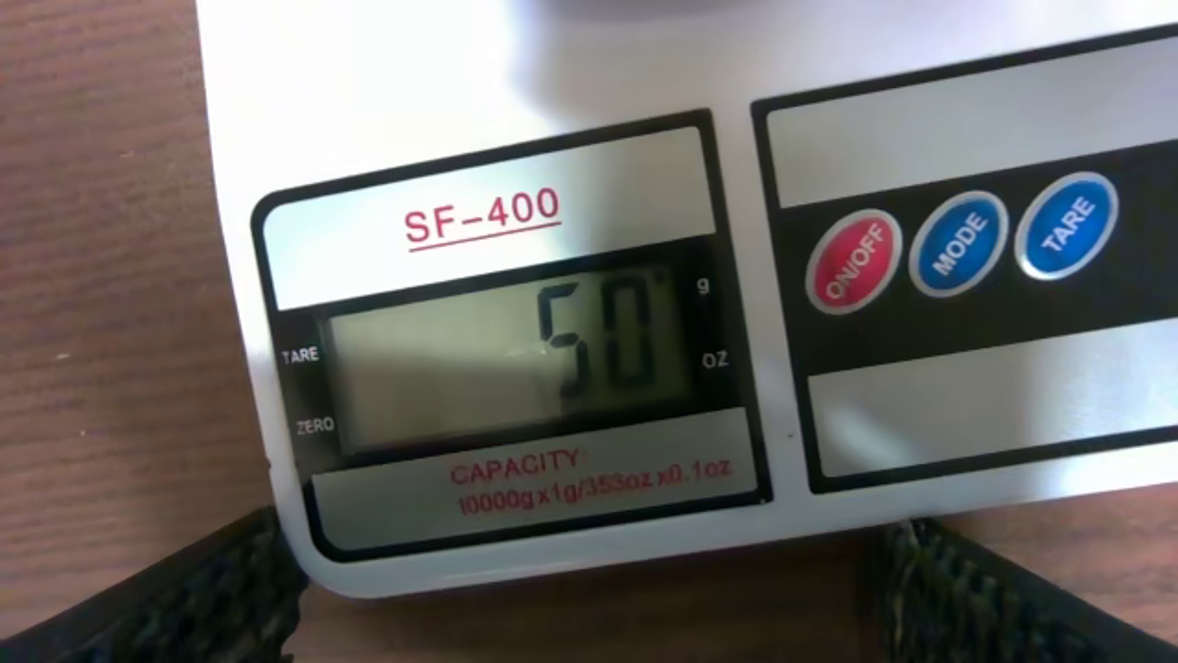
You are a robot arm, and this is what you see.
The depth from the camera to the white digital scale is 0.086 m.
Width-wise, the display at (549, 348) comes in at 0.020 m.
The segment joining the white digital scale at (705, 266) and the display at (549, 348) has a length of 0.025 m.
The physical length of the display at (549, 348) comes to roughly 0.052 m.
